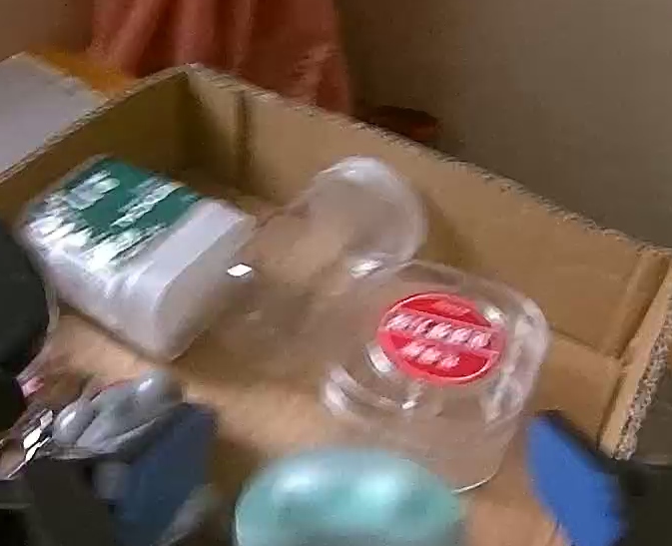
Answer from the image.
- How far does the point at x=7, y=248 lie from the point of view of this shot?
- ~0.169m
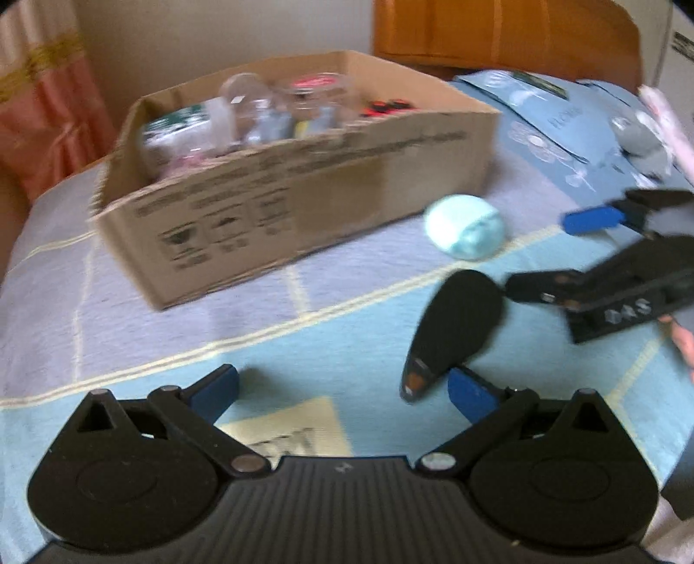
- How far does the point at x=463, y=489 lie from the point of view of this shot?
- ~0.051m
